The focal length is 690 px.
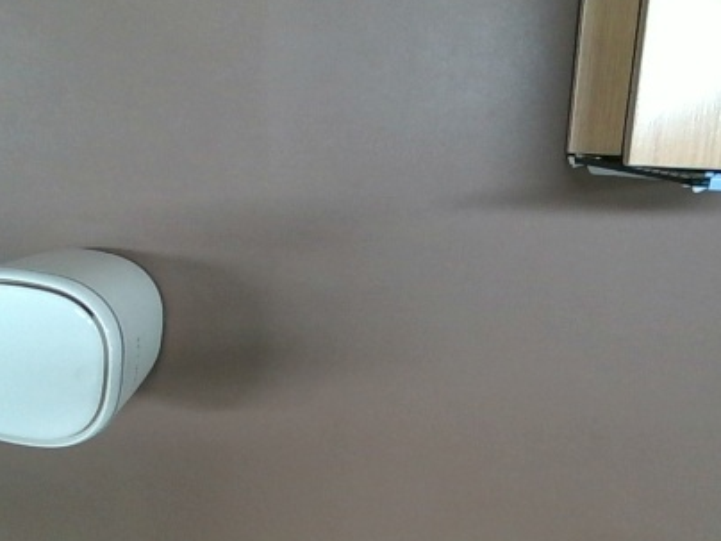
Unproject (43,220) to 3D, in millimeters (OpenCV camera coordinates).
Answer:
(-275, -42, 612)

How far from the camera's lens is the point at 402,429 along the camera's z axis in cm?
63.5

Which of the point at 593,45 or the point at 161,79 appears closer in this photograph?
the point at 593,45

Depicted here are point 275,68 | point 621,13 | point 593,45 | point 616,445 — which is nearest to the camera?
point 621,13

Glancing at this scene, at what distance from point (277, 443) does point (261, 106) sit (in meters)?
0.30

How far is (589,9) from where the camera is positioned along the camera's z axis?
0.55 meters

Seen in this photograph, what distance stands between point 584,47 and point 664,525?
1.489ft

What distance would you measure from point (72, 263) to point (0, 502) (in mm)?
293

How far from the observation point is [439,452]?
638 millimetres

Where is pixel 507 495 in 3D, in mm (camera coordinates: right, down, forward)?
(142, 217, 644)

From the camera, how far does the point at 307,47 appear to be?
57.7 cm

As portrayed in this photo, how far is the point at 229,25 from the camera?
0.58 metres

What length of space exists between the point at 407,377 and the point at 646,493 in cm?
26.1

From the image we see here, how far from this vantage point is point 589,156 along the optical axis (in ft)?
1.84

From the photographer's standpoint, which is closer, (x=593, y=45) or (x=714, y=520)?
(x=593, y=45)

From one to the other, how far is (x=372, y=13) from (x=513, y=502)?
45.9 cm

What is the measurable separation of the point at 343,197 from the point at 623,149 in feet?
0.81

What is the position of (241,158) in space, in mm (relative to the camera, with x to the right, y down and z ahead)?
(-100, -94, 595)

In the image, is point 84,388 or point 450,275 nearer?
point 84,388

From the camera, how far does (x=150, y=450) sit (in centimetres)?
64.9

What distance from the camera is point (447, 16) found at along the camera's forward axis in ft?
1.86

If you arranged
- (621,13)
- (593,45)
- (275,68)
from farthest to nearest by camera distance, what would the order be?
1. (275,68)
2. (593,45)
3. (621,13)

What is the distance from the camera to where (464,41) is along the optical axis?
571mm
